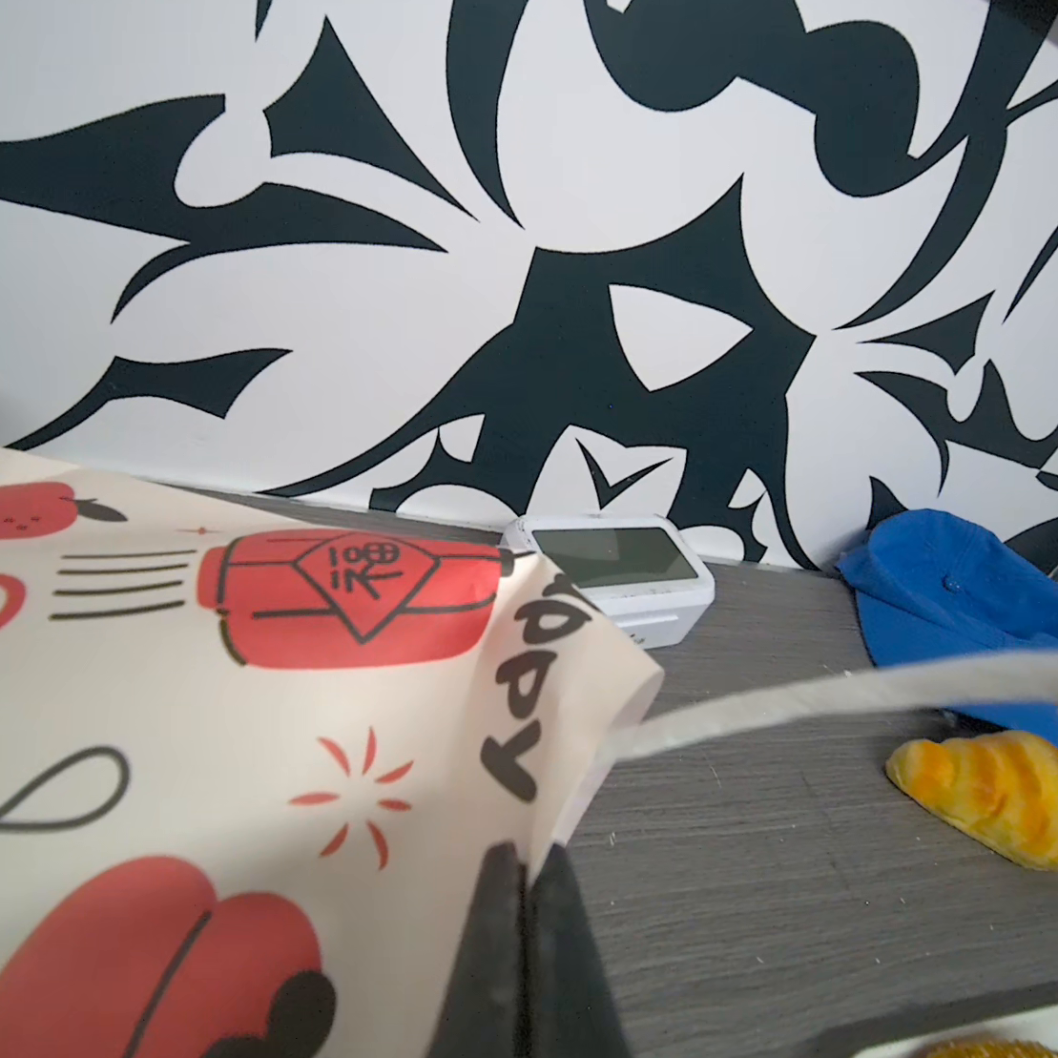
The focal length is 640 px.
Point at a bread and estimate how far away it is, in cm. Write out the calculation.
Pixel: (1002, 781)
Edges: (982, 843), (1044, 740)
Apparent size = √((1044 − 982)² + (843 − 740)²) = 120 px
Physical size ≈ 6.9 cm
Depth = focal length × physical size ÷ apparent size = 640 × 6.9 ÷ 120 = 36.8 cm
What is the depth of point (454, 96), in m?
0.34
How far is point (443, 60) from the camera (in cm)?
33.1
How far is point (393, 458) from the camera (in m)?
0.45
